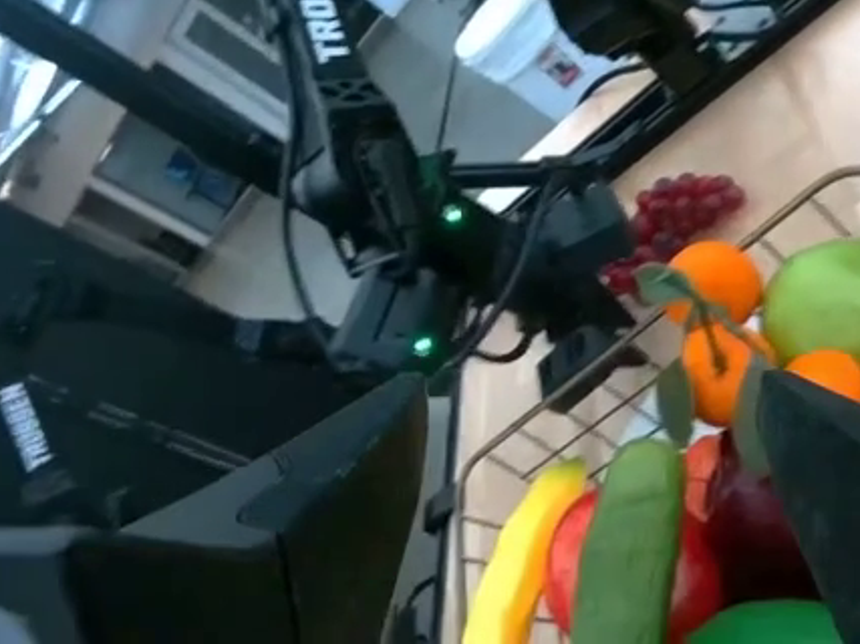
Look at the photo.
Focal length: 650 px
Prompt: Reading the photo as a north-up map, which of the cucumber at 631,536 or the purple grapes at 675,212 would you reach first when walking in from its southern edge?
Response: the cucumber

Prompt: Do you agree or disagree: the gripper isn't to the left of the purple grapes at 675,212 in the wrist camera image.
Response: disagree

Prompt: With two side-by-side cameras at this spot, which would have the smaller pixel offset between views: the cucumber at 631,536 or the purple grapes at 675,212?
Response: the purple grapes

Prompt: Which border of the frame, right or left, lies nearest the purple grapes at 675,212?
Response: right

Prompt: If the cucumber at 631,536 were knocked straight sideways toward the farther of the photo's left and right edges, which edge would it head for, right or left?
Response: left

